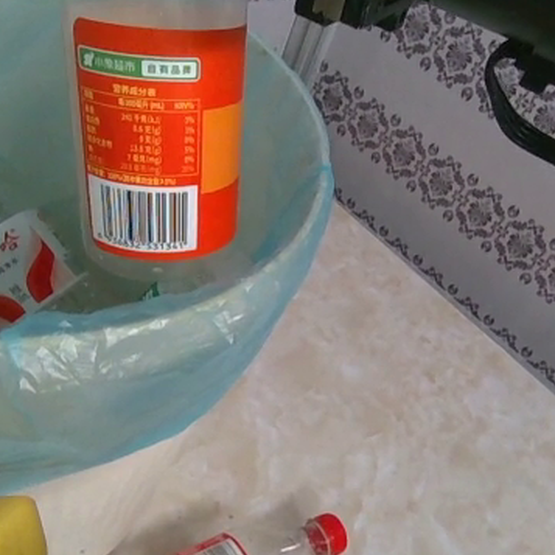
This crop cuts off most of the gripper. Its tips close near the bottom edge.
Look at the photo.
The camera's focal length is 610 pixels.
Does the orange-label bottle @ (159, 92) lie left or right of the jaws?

To reach the orange-label bottle @ (159, 92), the hand has to go left.

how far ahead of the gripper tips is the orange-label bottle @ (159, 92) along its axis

The axial distance from the jaws to the orange-label bottle @ (159, 92) is 12.0 centimeters.

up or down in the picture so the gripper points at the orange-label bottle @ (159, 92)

The gripper, to aim squarely at the orange-label bottle @ (159, 92), must move in the image up.

